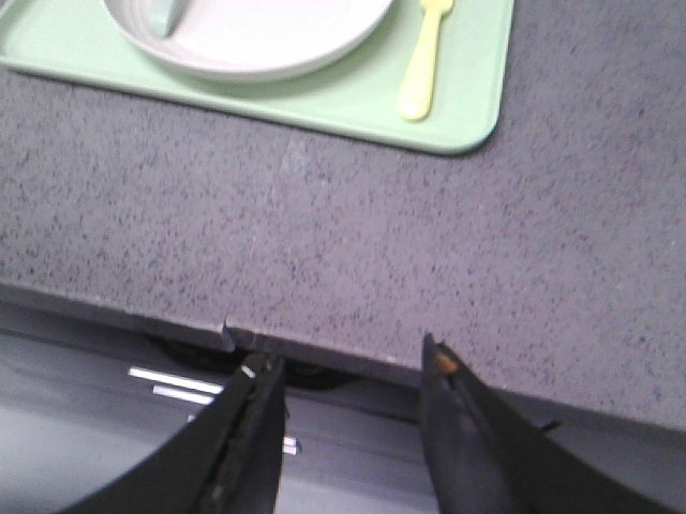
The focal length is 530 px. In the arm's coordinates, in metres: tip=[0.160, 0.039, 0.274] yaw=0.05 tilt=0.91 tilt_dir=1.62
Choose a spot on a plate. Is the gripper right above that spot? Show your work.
Plate: at (225, 40)
Where the gripper would land: (356, 489)
Error right in the image ≈ -0.091 m
Error up in the image ≈ 0.310 m
Image right, in the arm's axes = (cos(yaw), sin(yaw)) = (cos(0.05), sin(0.05)) = (0.999, 0.050)
Image up, in the arm's axes = (-sin(yaw), cos(yaw)) = (-0.050, 0.999)
Move = error right * image right + error up * image up = -0.091 * (0.999, 0.050) + 0.310 * (-0.050, 0.999) = (-0.106, 0.305) m
Goal = tip + move = (0.160, 0.039) + (-0.106, 0.305) = (0.054, 0.344) m
Length of the move = sqrt((-0.106)^2 + 0.305^2) = 0.323 m
Lined up (within 0.02 m)? 0.323 >= 0.02, so no
